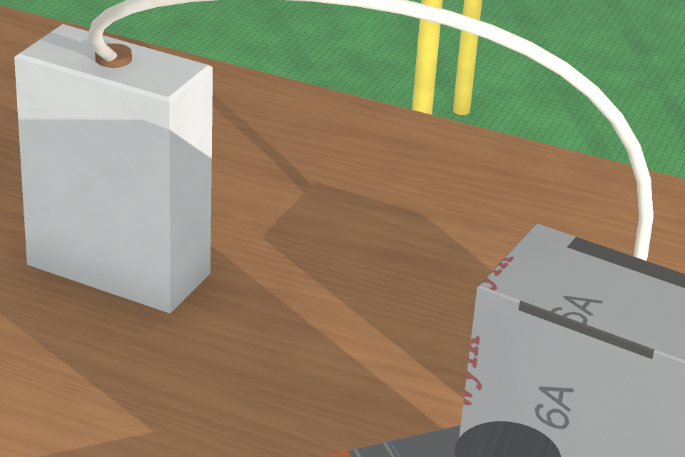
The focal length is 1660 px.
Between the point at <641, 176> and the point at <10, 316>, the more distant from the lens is the point at <10, 316>.
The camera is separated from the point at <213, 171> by 1.179 m.
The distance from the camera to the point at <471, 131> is 1.246 m.
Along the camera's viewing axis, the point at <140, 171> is 0.985 m out.
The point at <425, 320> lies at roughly 1.042 m from the camera.
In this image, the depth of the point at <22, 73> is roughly 0.989 m.
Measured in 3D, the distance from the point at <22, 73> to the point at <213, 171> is 0.220 m.
